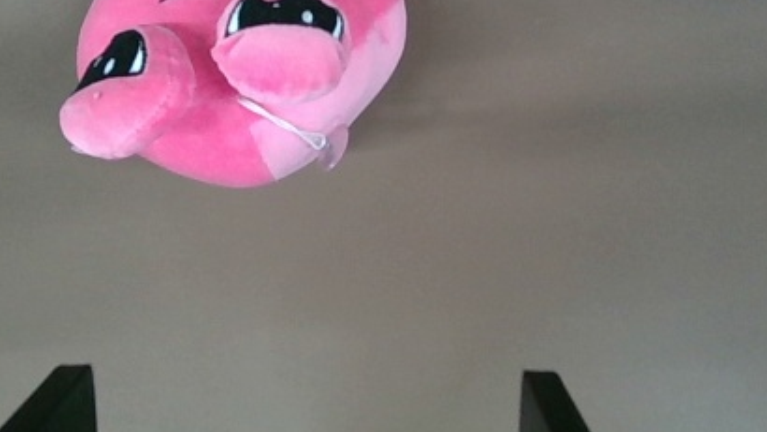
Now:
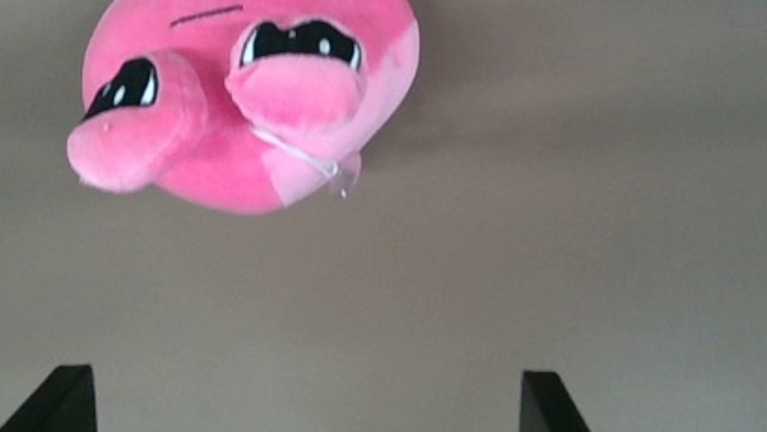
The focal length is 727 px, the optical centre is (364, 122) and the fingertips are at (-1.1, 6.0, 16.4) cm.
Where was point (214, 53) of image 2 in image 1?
[202, 26]
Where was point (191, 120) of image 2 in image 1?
[179, 89]
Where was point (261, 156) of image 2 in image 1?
[250, 128]
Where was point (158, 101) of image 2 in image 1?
[146, 70]
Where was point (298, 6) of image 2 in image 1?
out of view
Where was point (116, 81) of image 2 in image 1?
[107, 53]
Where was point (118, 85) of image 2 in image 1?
[108, 56]
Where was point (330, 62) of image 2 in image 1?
[312, 31]
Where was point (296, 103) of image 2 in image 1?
[279, 71]
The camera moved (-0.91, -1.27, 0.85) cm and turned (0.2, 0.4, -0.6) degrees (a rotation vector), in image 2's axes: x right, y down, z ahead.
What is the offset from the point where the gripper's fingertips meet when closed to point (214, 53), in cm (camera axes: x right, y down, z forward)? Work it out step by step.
Same point in image 1: (202, 26)
Lens distortion: small
Without the rotation = (202, 26) rotated by (-0.2, -0.4, 0.6) degrees = (198, 27)
Disparity in y = 27 - 53 = -26 px
Pixels from centre = 27 - 122 = -95 px
Depth = (focal length · move down - pixels from centre · move ahead) / disparity = (727 · (-1.27) - (-95) · 0.85) / (-26) = (-923.29 - (-80.75)) / (-26) = -842.54 / (-26) = 32.4 cm
Right of the camera = (x - centre x) · depth / focal length = (214 - 364) · 32.4 / 727 = -6.7 cm
Down from the camera = (y - centre y) · depth / focal length = (53 - 122) · 32.4 / 727 = -3.1 cm
From the fingertips = (right, down, depth) - fingertips = (-6.7, -3.1, 32.4) - (-1.1, 6.0, 16.4) = (-5.6, -9.1, 16.0) cm
Between the fingers? no
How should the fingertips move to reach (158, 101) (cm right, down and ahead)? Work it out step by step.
Same point in image 1: (146, 70)
Lens distortion: small
Without the rotation = (146, 70) rotated by (-0.2, -0.4, 0.6) degrees = (141, 70)
Disparity in y = 70 - 101 = -31 px
Pixels from centre = 70 - 122 = -52 px
Depth = (focal length · move down - pixels from centre · move ahead) / disparity = (727 · (-1.27) - (-52) · 0.85) / (-31) = (-923.29 - (-44.2)) / (-31) = -879.09 / (-31) = 28.4 cm
Right of the camera = (x - centre x) · depth / focal length = (158 - 364) · 28.4 / 727 = -8.0 cm
Down from the camera = (y - centre y) · depth / focal length = (101 - 122) · 28.4 / 727 = -0.8 cm
From the fingertips = (right, down, depth) - fingertips = (-8.0, -0.8, 28.4) - (-1.1, 6.0, 16.4) = (-6.9, -6.8, 12.0) cm
Between the fingers? no
